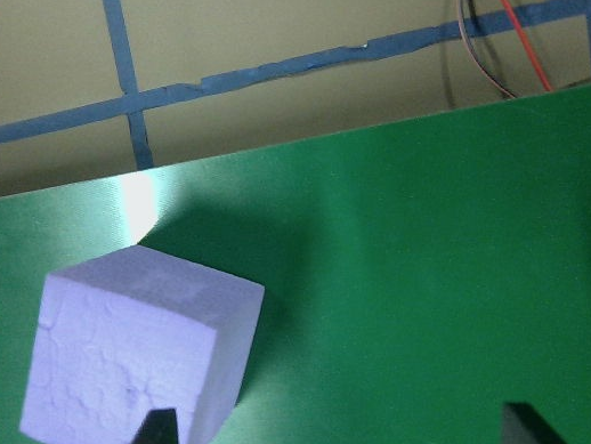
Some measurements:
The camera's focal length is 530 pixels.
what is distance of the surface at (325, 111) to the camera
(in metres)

0.271

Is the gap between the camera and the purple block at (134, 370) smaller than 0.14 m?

no

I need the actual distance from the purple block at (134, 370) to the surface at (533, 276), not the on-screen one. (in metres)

0.147

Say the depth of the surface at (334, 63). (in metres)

0.267

